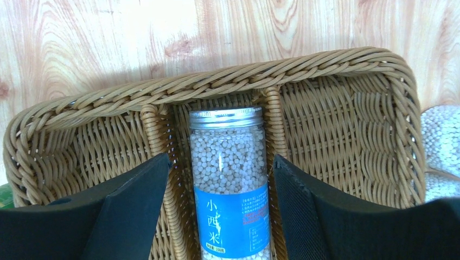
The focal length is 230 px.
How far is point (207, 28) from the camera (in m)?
0.214
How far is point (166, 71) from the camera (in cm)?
21.7
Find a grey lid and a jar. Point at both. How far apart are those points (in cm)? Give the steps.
Grey lid: pixel (240, 116), depth: about 15.9 cm
Jar: pixel (227, 136), depth: about 16.2 cm
Difference in the image plane: about 1.6 cm
Depth difference = 16.2 - 15.9 = 0.3 cm
Distance = sqrt(difference in the image plane^2 + depth difference^2) = sqrt(1.6^2 + 0.3^2) = 1.6 cm
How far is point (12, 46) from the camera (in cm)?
20.9
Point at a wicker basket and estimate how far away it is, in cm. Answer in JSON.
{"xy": [336, 96], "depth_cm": 21.7}
